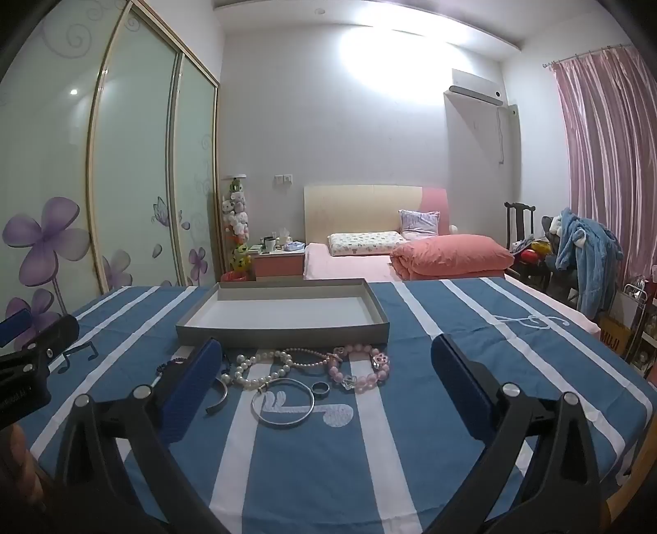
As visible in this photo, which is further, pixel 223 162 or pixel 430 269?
pixel 223 162

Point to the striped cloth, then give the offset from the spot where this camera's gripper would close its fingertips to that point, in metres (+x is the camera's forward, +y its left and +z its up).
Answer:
(472,329), offset (0.241, -0.246, -0.068)

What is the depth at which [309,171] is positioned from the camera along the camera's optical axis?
2.342 metres

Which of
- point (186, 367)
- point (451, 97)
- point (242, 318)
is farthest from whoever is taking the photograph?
point (451, 97)

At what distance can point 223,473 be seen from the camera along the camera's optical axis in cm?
15.1

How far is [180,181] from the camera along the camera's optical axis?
1.577 m

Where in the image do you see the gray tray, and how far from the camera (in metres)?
(283, 334), 0.342 metres

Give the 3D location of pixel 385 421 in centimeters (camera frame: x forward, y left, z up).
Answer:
(21.7, -5.9, -15.5)

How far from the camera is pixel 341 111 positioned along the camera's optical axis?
7.178ft

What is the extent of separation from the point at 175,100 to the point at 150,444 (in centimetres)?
205.1

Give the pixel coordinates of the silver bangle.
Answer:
(283,403)

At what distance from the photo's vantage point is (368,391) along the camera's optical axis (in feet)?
0.864

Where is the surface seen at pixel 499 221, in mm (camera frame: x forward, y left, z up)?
(2558, -2134, 579)

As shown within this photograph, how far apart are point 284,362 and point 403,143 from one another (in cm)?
258.0

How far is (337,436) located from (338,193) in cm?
232.6

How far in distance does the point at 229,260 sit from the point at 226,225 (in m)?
0.362

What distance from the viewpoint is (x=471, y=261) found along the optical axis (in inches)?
49.90

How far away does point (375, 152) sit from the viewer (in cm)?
231.9

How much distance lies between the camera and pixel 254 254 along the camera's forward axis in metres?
2.199

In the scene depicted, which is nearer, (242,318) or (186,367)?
(186,367)
